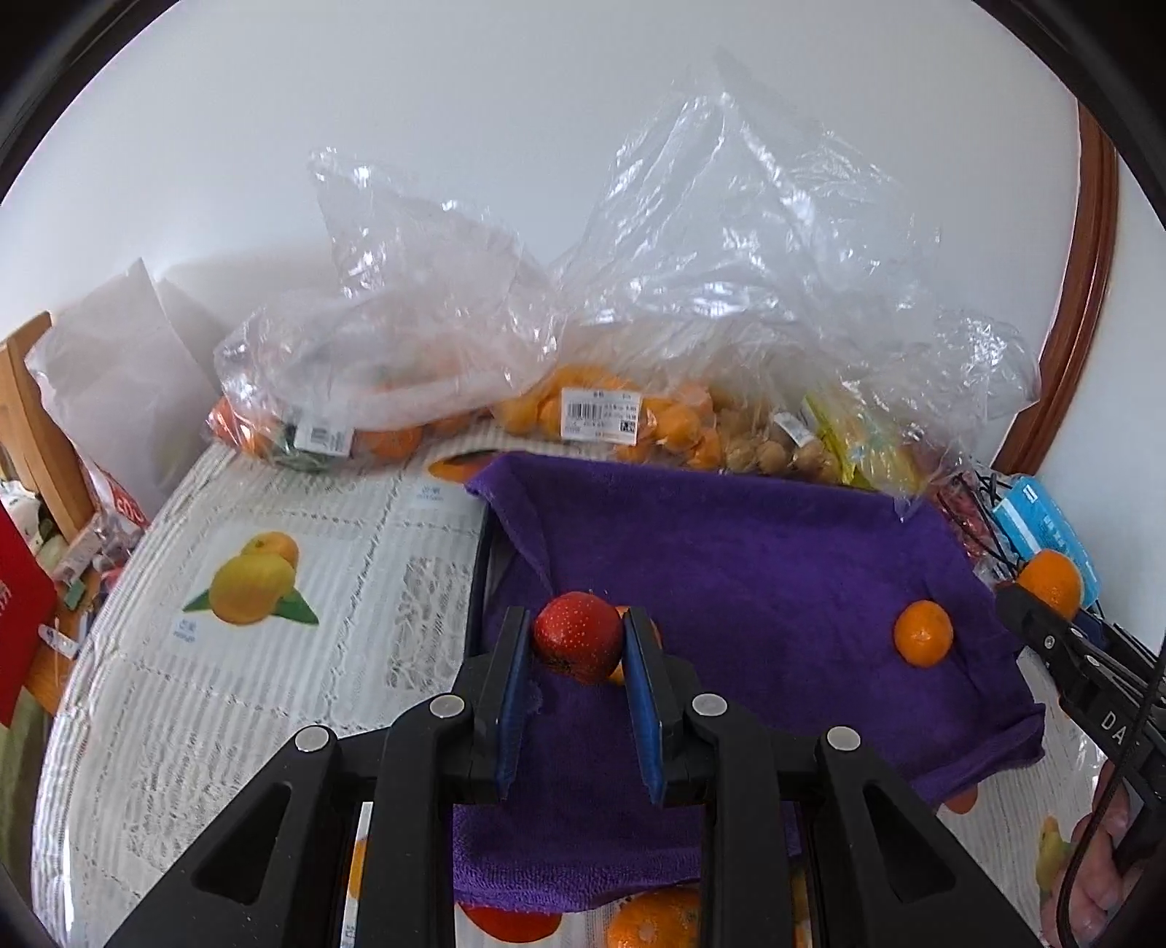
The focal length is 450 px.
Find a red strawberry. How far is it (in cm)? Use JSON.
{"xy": [576, 636], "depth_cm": 10.6}
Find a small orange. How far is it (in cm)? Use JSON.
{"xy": [924, 634], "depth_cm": 19.4}
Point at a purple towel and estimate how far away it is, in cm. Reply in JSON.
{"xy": [729, 553], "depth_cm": 25.9}
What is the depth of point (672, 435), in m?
0.304
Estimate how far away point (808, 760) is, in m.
0.064
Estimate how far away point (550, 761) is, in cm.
15.6
